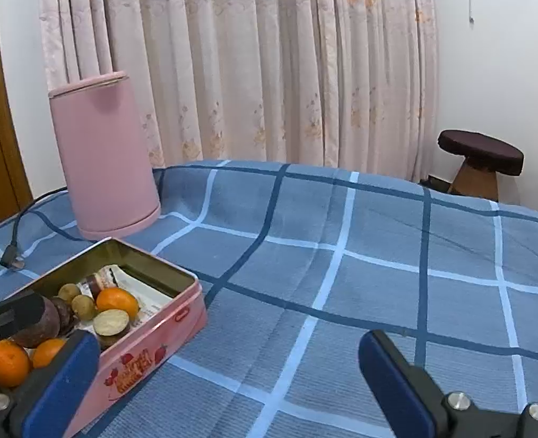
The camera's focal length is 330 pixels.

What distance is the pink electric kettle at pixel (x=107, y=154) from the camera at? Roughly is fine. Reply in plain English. 39 cm, roughly.
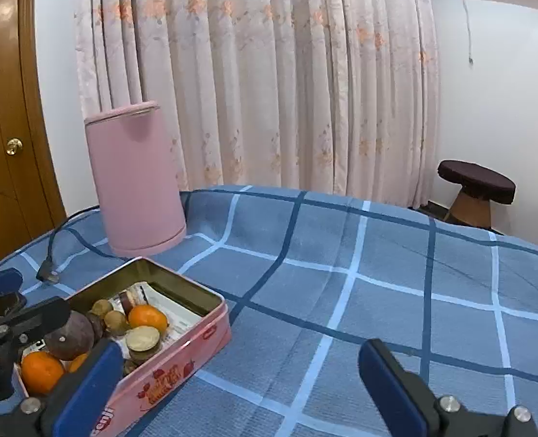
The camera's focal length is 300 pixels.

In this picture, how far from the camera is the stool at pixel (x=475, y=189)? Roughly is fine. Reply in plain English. 166 cm or so.
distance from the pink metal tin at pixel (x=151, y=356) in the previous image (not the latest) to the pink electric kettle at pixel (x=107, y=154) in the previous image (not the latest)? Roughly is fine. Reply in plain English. About 28 cm, straight-line.
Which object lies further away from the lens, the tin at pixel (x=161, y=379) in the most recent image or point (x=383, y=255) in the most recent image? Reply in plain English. Point (x=383, y=255) in the most recent image sits farther back.
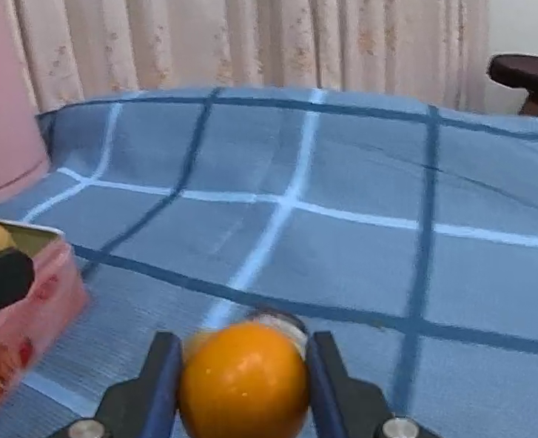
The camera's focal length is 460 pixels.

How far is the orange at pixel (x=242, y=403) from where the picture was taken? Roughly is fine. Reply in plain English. I'd say 10 cm.
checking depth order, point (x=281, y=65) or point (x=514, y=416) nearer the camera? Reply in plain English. Point (x=514, y=416), by the look of it.
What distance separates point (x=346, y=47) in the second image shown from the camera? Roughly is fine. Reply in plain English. It's 138 cm away.
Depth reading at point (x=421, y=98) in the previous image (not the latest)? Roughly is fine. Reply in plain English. Approximately 191 cm.
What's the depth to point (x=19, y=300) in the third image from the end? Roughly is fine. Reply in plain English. Depth: 12 cm.
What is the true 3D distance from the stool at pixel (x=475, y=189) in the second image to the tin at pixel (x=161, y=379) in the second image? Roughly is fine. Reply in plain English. I get 212 cm.
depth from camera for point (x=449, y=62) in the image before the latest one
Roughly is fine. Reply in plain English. Looks like 190 cm.
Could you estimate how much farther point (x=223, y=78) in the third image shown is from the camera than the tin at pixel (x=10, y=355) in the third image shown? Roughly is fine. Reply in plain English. My estimate is 111 cm.
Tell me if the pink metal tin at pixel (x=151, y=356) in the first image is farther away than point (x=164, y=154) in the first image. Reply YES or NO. NO
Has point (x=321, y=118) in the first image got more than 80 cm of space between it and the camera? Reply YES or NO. YES
